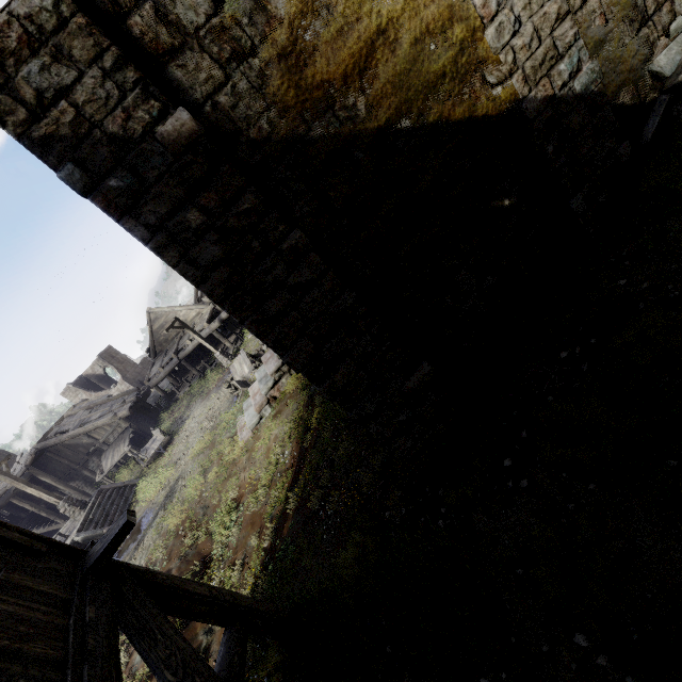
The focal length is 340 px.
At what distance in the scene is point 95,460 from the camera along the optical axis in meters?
26.4

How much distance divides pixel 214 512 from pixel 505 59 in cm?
1435

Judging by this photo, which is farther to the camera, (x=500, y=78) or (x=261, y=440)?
(x=261, y=440)

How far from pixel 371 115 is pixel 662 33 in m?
5.38

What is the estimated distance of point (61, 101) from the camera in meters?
3.21

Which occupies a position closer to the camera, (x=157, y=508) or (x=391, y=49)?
(x=391, y=49)

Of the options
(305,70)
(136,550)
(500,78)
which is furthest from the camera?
(136,550)

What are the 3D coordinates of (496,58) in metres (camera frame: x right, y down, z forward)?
(1.98, -3.61, 4.36)

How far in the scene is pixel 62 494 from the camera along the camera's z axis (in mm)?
26125

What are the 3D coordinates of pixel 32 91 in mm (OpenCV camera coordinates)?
(-2838, -2299, 3137)

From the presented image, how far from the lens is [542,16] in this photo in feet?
14.5

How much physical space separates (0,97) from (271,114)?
248 cm

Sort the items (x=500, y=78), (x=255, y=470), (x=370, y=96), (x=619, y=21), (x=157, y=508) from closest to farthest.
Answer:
(x=370, y=96)
(x=500, y=78)
(x=619, y=21)
(x=255, y=470)
(x=157, y=508)

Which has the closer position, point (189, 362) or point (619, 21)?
point (619, 21)

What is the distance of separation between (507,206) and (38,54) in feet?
19.0

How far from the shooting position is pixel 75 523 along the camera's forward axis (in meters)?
18.2

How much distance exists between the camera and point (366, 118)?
4340 mm

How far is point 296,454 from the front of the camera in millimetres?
10375

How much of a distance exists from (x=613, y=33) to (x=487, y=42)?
261cm

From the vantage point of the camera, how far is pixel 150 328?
2880 cm

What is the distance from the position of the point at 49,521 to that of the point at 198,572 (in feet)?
75.1

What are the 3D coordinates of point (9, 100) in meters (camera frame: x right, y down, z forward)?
(-3.02, -2.19, 3.11)

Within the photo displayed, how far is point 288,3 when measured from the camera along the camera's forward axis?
3.77 m
